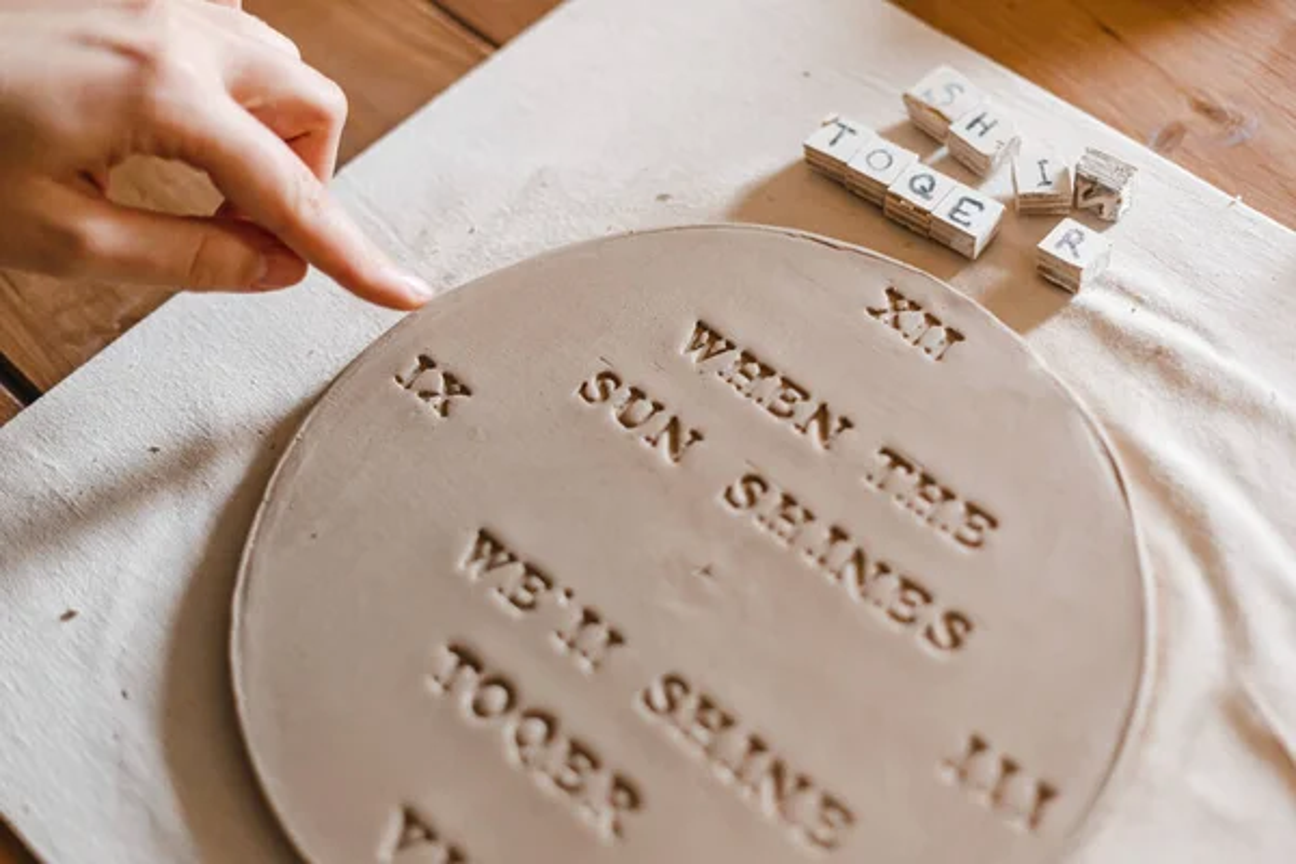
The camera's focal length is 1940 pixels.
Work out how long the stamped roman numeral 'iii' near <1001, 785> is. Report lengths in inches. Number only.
1.2
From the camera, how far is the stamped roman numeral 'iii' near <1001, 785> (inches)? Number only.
21.3
